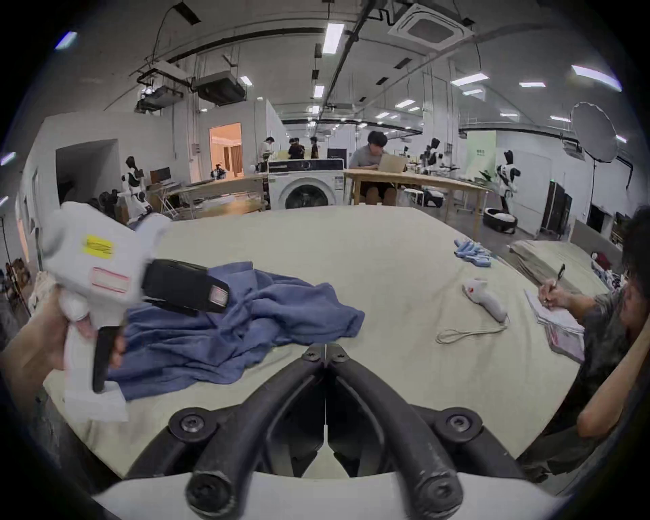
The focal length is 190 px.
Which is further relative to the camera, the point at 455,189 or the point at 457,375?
the point at 455,189

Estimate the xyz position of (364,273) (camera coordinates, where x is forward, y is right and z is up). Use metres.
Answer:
(0.446, 0.093, -0.030)

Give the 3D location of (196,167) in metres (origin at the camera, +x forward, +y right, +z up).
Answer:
(4.760, -4.081, 2.937)

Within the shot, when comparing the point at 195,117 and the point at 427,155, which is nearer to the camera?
the point at 427,155

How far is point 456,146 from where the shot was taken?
15.724 ft

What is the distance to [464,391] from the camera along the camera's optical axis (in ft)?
0.574

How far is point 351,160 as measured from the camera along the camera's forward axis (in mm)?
2135

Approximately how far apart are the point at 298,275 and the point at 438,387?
0.355 metres

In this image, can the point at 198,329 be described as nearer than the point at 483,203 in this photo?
Yes

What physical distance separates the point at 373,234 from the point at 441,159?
4030 millimetres

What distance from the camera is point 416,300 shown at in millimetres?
354

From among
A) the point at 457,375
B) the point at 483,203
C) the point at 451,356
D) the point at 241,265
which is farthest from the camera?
the point at 483,203

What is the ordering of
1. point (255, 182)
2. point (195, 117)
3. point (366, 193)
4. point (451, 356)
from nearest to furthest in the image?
1. point (451, 356)
2. point (255, 182)
3. point (366, 193)
4. point (195, 117)

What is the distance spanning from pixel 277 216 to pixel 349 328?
2.490ft

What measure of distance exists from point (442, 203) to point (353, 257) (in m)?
4.422

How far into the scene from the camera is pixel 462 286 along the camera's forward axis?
15.05 inches

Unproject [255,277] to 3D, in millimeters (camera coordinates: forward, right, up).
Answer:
(351, -133, -32)

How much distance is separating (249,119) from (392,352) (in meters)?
6.786

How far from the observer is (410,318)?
311mm

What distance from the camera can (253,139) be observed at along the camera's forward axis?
5.022m

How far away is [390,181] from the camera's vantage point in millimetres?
1486

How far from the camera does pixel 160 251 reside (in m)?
0.565

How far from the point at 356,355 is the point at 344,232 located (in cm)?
50.1
